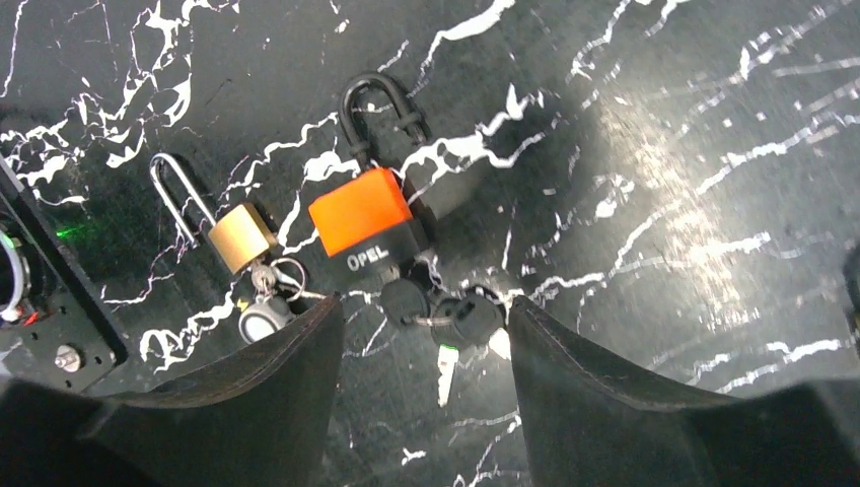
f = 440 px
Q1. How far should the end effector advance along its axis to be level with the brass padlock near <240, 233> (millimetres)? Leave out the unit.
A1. 68

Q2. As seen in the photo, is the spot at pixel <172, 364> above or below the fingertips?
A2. below

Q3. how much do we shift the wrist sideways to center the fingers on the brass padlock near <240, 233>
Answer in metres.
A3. left 0.094

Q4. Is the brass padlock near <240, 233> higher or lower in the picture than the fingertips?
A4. higher

